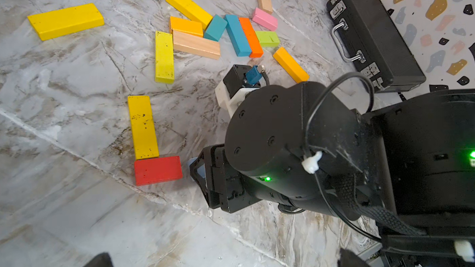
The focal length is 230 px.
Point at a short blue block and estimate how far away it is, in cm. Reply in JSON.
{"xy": [234, 28], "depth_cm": 46.5}
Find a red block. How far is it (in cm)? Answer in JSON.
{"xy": [156, 169], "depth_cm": 29.9}
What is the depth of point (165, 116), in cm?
34.9
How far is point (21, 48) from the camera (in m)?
0.30
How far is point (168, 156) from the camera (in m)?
0.33
